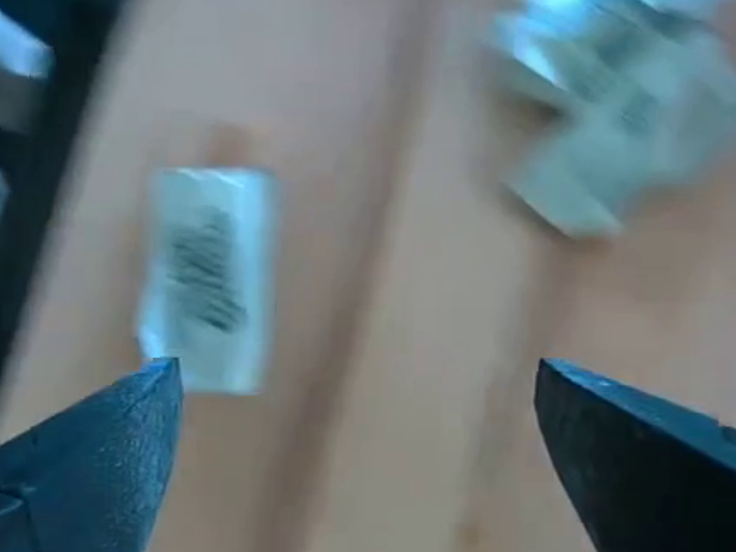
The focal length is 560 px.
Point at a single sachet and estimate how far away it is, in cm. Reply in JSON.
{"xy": [205, 272], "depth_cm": 15.6}
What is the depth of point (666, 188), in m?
0.15
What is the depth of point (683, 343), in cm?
14.9
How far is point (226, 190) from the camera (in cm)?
15.9
